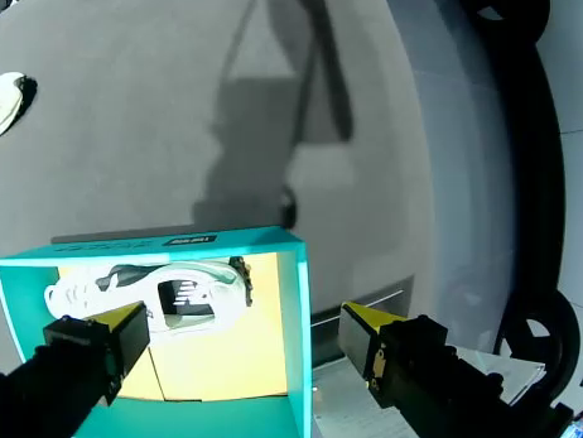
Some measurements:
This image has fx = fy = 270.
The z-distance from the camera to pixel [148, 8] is 295 mm.
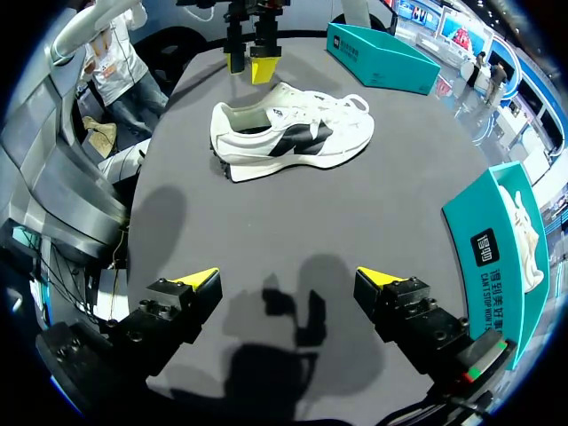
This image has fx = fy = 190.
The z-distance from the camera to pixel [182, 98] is 454 mm.
